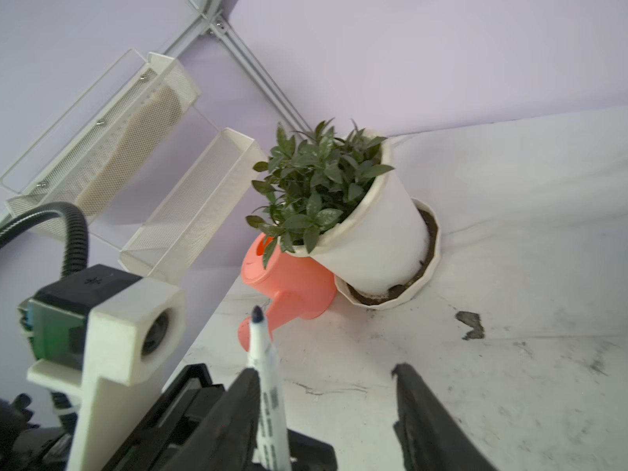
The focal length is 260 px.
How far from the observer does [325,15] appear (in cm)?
41.4

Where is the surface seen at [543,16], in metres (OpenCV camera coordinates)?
(0.234, -0.207, 0.254)

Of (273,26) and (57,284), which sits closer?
(57,284)

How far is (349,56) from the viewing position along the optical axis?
44.7 centimetres

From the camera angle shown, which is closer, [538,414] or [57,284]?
[57,284]

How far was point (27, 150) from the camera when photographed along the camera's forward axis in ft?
1.520

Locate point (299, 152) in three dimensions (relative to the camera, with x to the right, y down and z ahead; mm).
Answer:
(-15, -80, 273)

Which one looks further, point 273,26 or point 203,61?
point 203,61

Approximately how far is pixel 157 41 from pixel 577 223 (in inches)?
28.42

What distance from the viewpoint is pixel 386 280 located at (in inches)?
12.48

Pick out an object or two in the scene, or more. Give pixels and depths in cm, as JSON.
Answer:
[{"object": "pen", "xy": [267, 392], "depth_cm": 10.9}, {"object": "watering can", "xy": [290, 281], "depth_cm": 36.0}]

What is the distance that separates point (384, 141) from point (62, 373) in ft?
0.884

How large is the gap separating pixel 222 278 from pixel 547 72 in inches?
27.81

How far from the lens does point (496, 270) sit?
26.9 cm

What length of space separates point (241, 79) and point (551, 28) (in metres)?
0.579

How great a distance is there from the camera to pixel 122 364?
3.97 inches

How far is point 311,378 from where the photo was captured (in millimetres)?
356

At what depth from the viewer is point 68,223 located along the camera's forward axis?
14.5 cm
